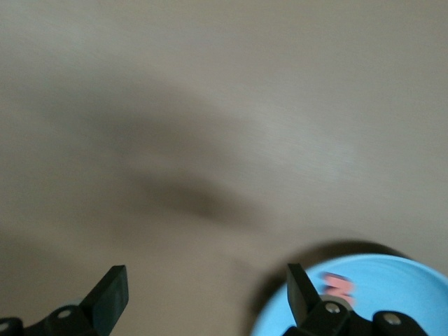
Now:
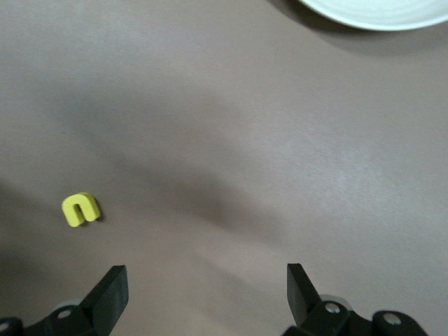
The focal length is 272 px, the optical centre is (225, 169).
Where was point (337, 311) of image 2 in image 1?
on the gripper
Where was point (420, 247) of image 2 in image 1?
[165, 92]
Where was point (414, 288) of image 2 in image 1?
[167, 135]
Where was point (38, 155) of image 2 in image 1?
out of view
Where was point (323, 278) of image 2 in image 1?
[79, 135]
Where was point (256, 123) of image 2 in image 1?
out of view
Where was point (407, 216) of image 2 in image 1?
[146, 62]
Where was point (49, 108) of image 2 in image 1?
out of view
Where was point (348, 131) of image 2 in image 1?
out of view
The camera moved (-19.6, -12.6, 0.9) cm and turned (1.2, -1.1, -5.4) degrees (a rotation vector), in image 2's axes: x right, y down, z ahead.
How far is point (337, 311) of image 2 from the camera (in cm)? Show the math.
Match in image 1: it moves with the camera, so can't triangulate
Depth: about 10.1 cm
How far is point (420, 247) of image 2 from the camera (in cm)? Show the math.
Match in image 1: (165, 92)
Lens distortion: small
Without the rotation = (165, 92) rotated by (-1.2, 1.1, 5.4) degrees = (178, 93)
Shift in x = 178 - 420 = -242 px
Pixels from centre = 178 - 225 = -47 px
Depth = (focal length * move right - pixels from centre * move ahead) / shift = (272 * (-19.6) - (-47) * 0.9) / (-242) = (-5331.2 - (-42.3)) / (-242) = -5288.9 / (-242) = 21.9 cm
